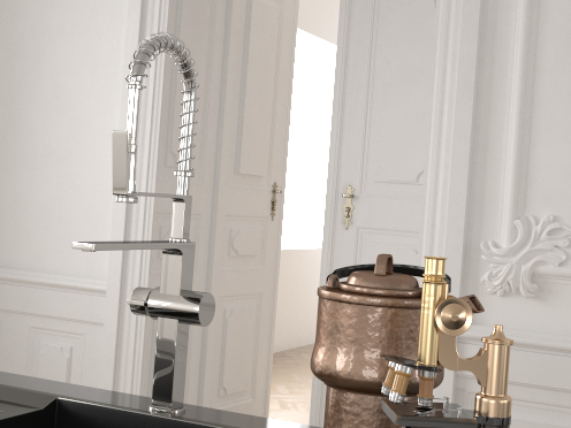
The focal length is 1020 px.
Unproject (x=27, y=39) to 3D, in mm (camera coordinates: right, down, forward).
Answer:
(-1199, -810, 4705)

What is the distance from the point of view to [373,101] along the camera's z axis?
459 cm

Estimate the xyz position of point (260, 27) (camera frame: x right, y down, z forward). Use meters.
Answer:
(-0.12, -0.94, 5.11)

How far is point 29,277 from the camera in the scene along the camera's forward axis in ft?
15.2

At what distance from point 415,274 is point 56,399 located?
61 cm

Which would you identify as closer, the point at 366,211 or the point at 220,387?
the point at 366,211

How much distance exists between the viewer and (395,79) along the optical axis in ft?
14.8

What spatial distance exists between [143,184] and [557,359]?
6.15ft

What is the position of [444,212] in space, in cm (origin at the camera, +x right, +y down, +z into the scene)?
(60, -1, 383)

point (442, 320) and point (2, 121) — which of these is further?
point (2, 121)

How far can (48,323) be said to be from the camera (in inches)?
181

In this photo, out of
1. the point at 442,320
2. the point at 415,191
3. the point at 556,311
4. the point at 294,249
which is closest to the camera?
the point at 442,320

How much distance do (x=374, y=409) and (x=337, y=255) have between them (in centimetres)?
336

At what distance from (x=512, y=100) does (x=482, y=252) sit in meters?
0.57

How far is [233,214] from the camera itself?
5059 mm

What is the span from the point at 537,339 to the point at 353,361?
2546 millimetres

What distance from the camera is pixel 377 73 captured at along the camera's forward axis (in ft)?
15.0

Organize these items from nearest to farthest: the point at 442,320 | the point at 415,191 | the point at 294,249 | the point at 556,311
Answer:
the point at 442,320, the point at 556,311, the point at 415,191, the point at 294,249

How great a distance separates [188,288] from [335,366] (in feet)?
1.29

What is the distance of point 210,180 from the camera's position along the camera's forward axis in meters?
4.91

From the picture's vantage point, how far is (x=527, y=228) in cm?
371

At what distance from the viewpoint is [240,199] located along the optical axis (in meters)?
5.10

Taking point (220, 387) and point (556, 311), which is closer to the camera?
point (556, 311)
